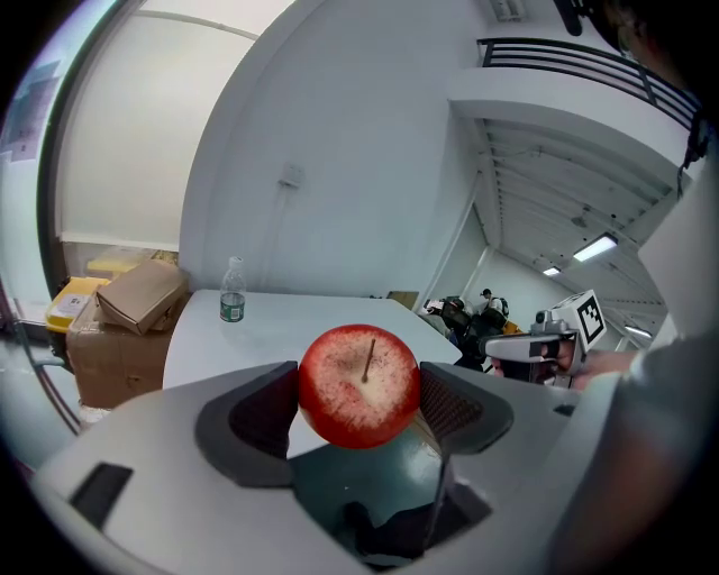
[request] Which sits closer to the camera, the point at (376,236) or the point at (256,217), in this frame?
[reply] the point at (256,217)
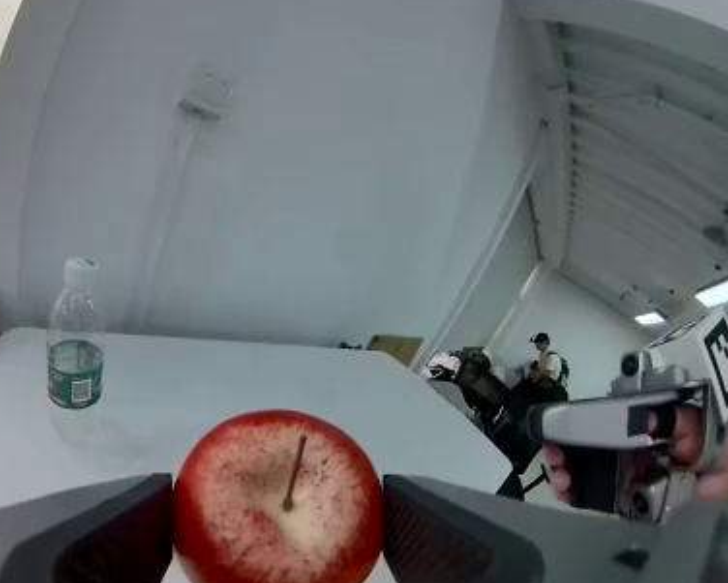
[request] Which sits closer to the camera, the point at (74,183) or the point at (80,479), in this frame?
[reply] the point at (80,479)
